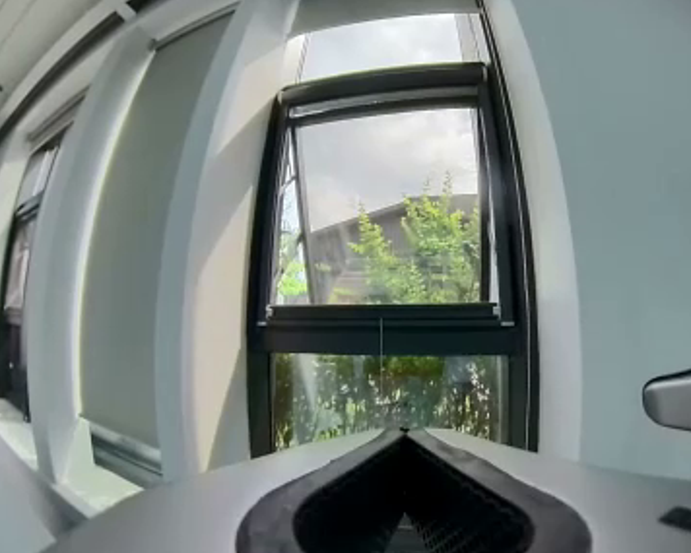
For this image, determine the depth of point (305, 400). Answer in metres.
Maybe 0.936 m.
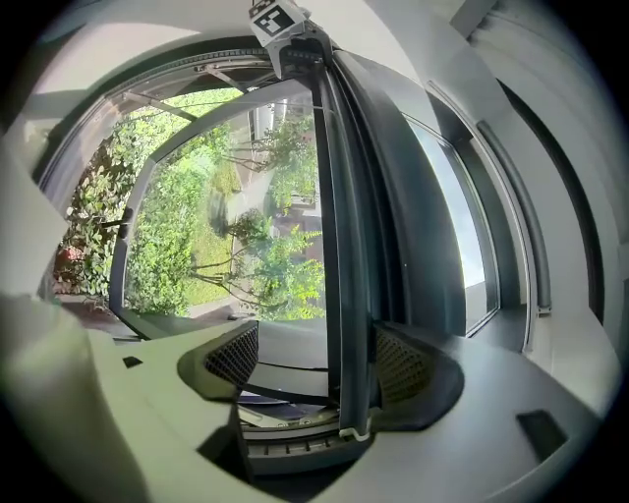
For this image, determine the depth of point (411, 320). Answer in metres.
Maybe 0.076 m.
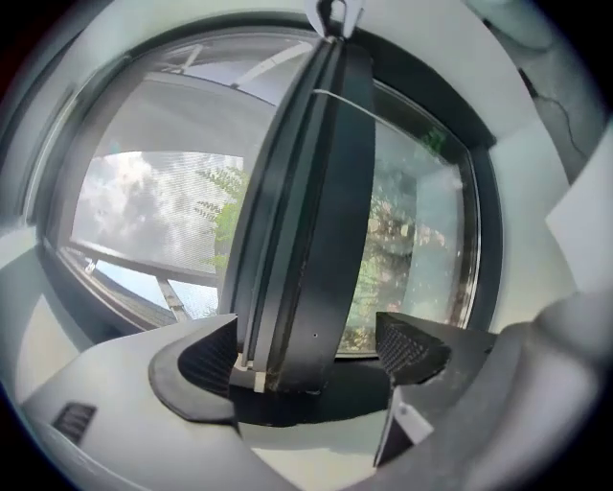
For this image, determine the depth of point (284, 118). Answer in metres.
Maybe 0.141 m.
